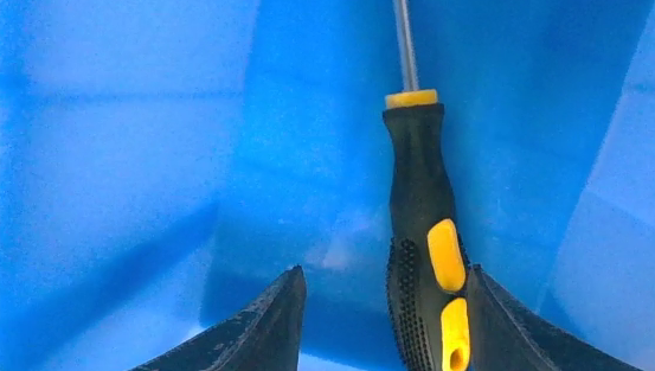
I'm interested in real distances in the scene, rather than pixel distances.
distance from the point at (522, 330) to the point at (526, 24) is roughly 116 mm
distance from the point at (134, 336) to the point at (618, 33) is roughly 179 mm
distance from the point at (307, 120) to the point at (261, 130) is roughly 17 mm
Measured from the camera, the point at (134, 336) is 149 mm away.
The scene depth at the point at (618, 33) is 164 mm.
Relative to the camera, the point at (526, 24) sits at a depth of 168 mm.
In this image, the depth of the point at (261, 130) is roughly 186 mm.
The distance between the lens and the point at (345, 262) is 192 mm.
